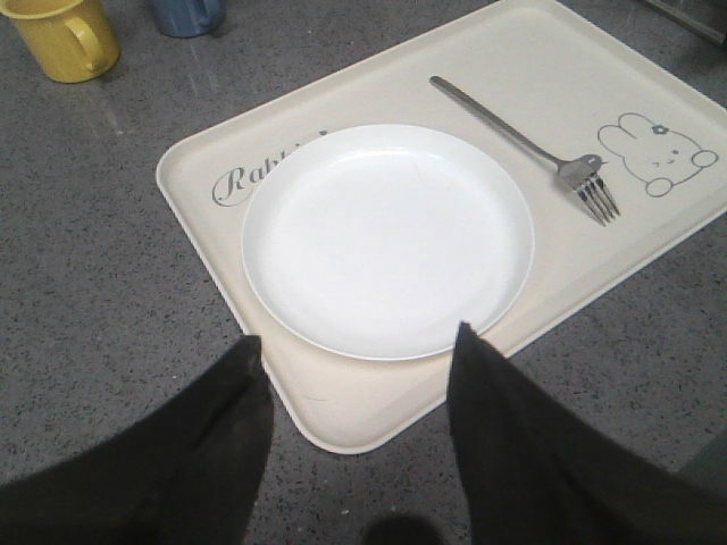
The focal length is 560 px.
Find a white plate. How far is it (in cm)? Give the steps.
Position in the image: (387, 235)
Edges: (242, 242), (533, 242)
Apparent size = 533 - 242 = 291 px
Real size ≈ 18.2 cm
Depth = focal length × real size / apparent size = 560 × 18.2 / 291 = 35.0 cm
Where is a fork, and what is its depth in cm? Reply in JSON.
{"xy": [579, 173], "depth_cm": 38.0}
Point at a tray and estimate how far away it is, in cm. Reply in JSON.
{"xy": [615, 107], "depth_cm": 42.9}
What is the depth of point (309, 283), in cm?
35.0
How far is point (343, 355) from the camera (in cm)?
32.2
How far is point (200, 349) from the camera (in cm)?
33.1
